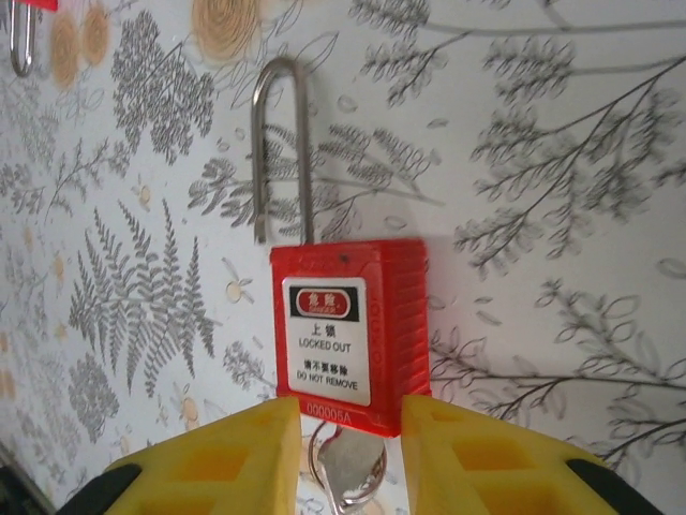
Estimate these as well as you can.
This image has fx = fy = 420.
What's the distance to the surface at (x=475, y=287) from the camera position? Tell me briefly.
Close to 10.1 cm.
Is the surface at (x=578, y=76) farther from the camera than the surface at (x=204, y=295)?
no
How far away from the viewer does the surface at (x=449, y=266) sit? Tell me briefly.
Roughly 10.5 cm.
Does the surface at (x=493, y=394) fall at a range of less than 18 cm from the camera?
yes
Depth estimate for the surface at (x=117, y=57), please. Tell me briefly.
It's roughly 19.7 cm from the lens.
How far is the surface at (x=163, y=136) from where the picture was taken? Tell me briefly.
The depth is 17.9 cm.
